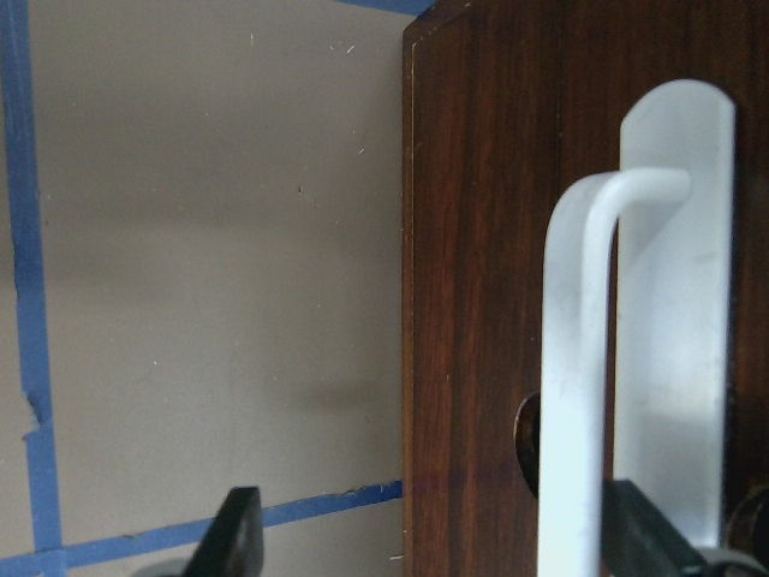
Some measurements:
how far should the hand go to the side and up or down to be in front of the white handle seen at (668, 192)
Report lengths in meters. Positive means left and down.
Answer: -0.051, -0.083
